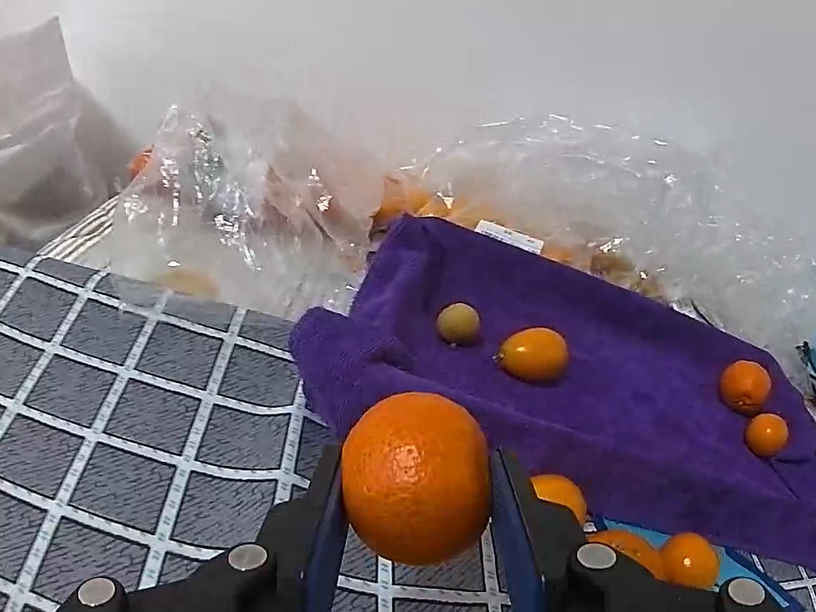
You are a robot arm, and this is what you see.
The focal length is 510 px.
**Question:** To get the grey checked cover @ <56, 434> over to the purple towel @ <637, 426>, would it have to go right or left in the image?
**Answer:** Right

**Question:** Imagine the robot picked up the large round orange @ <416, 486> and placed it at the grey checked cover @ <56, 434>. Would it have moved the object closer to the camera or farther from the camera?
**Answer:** Farther

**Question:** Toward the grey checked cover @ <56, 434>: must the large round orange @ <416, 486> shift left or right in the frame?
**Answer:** Left

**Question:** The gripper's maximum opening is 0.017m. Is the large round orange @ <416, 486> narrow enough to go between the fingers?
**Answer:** No

